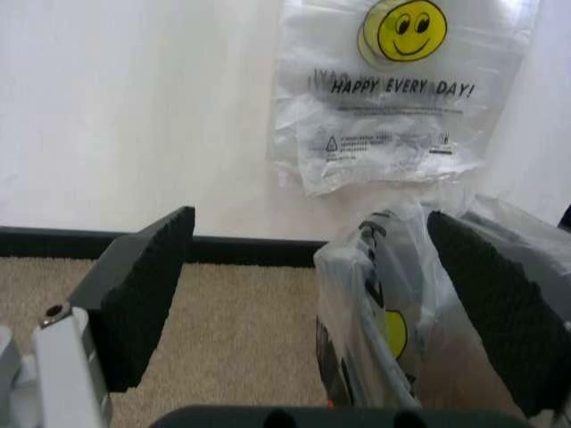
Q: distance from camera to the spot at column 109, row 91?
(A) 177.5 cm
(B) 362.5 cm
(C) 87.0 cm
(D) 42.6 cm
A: (D)
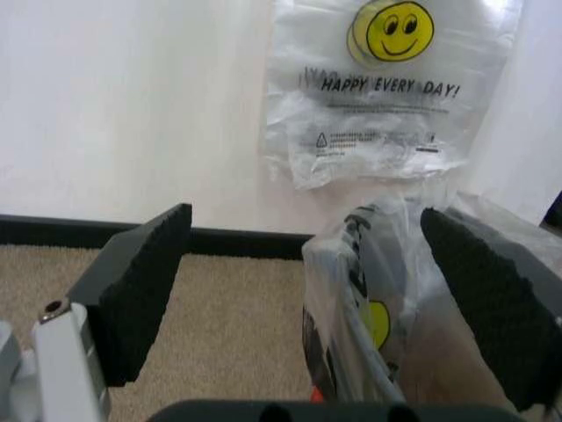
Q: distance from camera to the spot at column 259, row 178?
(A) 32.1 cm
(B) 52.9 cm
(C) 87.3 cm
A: (B)
